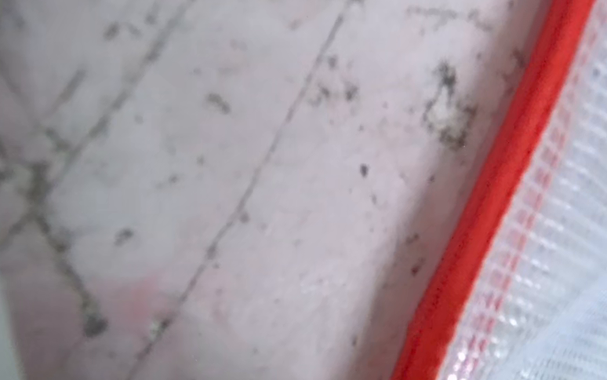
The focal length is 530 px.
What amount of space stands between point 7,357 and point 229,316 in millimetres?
25

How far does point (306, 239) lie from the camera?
0.075 m

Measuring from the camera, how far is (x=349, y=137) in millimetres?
74

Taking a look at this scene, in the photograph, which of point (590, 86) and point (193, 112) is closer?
point (193, 112)

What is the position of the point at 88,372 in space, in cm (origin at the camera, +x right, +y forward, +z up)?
(-2.5, 6.5, -2.0)

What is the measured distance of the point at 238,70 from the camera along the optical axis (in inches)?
2.54

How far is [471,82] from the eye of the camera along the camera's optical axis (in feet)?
0.265

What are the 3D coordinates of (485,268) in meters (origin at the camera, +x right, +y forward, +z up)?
(0.032, 0.089, -0.013)

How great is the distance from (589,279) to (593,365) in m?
0.023

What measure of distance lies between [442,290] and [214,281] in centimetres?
3.9

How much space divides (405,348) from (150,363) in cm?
4.2

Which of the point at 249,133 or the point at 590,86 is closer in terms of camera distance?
the point at 249,133

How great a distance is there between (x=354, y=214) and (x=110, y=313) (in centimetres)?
3.4

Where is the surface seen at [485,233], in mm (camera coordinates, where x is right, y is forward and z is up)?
(31, 85, -7)

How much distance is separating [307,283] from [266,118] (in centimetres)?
2.3

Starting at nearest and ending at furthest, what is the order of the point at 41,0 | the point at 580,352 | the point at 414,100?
the point at 41,0 → the point at 414,100 → the point at 580,352

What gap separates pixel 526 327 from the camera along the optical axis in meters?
0.097

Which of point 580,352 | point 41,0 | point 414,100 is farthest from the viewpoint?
point 580,352

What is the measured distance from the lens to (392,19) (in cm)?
7.2

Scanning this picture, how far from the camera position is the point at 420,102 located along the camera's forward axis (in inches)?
3.05

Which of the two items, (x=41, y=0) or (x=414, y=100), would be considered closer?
(x=41, y=0)

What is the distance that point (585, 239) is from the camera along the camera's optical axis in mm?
96

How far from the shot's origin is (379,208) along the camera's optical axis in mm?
79
